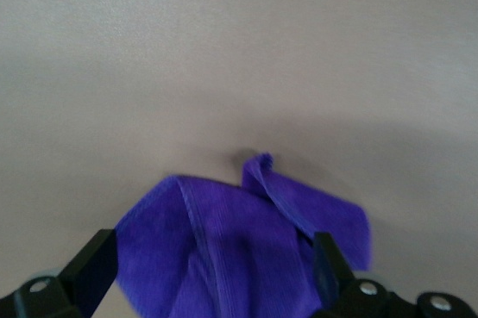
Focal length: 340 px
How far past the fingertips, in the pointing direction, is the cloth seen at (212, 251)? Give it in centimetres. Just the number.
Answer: 0.7
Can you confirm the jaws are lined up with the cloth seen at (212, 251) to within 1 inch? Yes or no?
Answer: yes
